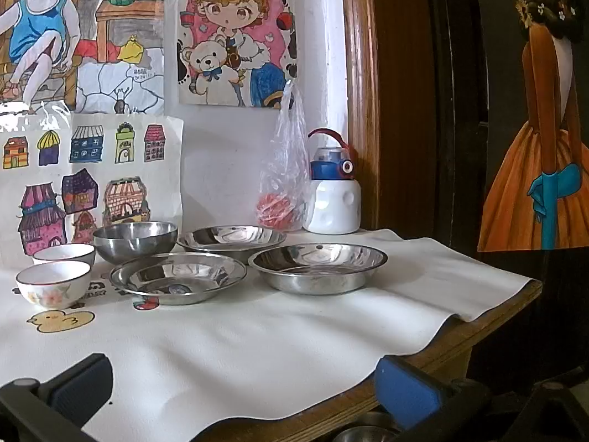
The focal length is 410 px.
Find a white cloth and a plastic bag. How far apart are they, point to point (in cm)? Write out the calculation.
White cloth: at (259, 352), depth: about 33.6 cm
Plastic bag: at (280, 202), depth: about 74.2 cm
Gap across the image: about 18.8 cm
Depth gap = 74.2 - 33.6 = 40.6 cm
Distance = sqrt(gap across the image^2 + depth gap^2) = sqrt(18.8^2 + 40.6^2) = 44.7 cm
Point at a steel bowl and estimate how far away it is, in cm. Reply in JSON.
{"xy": [178, 277], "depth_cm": 51.8}
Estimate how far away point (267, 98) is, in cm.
76.4
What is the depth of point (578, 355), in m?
1.088
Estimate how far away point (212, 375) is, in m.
0.301
